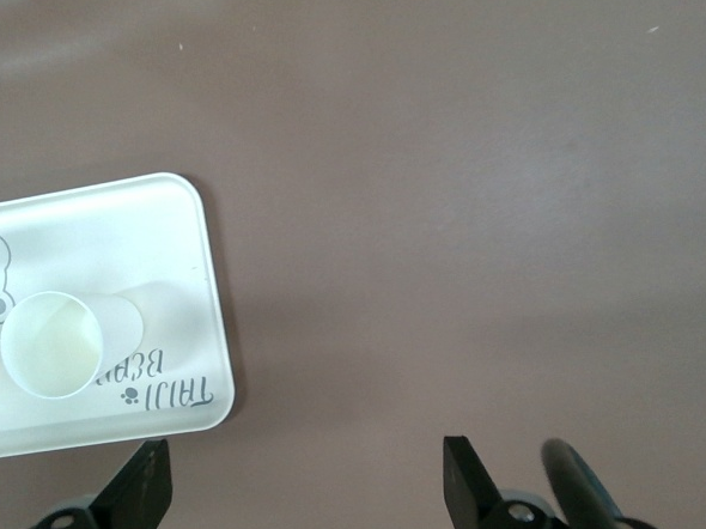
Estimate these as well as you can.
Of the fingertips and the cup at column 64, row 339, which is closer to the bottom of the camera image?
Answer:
The fingertips are nearer the bottom of the camera image than the cup at column 64, row 339.
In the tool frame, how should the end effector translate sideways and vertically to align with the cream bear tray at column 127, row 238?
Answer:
It's 16.5 centimeters left and 6.4 centimeters up.
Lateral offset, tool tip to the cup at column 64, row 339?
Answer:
Approximately 20.7 centimeters left.
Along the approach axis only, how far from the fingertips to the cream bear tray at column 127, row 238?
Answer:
23.9 centimeters.
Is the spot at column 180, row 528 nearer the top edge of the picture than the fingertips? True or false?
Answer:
False.
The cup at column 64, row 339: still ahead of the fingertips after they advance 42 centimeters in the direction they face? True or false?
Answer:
false
